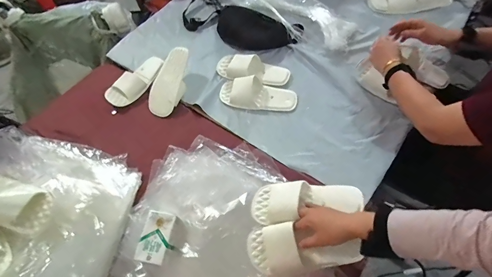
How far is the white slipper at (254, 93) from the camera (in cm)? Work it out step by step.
Opposite edges: (219, 91), (297, 95)
Real size parallel to the image plane ≈ 23.0 cm
Size in the image = √((297 − 219)² + (95 − 91)²) = 78 px
Focal length ≈ 290 px
Depth = focal length × real size ÷ size in the image = 290 × 23.0 ÷ 78 = 85.5 cm
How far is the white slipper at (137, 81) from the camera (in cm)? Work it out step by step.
Opposite edges: (158, 57), (112, 104)
Real size parallel to the image plane ≈ 21.2 cm
Size in the image = √((158 − 112)² + (104 − 57)²) = 66 px
Depth = focal length × real size ÷ size in the image = 290 × 21.2 ÷ 66 = 93.2 cm
